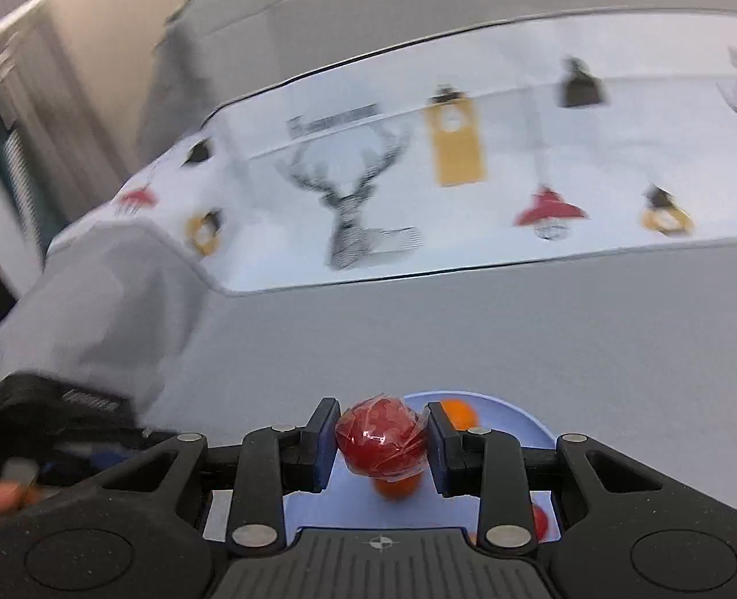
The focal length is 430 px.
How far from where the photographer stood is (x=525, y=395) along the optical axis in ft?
1.032

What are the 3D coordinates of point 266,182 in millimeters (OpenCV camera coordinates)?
(-152, -175, 616)

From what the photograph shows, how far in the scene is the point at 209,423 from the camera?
407 mm

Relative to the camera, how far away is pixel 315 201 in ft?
1.959

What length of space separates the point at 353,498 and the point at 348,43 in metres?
0.532

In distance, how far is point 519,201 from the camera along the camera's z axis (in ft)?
1.547

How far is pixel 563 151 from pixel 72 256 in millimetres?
612

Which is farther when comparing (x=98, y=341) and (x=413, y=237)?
(x=413, y=237)

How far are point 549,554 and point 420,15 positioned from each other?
0.574 metres

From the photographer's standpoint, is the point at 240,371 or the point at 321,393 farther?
the point at 240,371

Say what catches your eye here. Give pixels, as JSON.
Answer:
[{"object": "red fruit", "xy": [539, 522]}]

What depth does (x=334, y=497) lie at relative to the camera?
29.7 cm

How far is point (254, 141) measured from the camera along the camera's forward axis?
0.595 meters

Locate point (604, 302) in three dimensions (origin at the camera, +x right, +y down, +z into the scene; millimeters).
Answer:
(213, 2, 348)

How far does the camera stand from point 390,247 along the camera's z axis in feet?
1.712

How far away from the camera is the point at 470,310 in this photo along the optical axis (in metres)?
0.406

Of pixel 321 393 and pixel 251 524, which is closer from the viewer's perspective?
pixel 251 524

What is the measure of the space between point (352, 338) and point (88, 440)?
0.898 ft
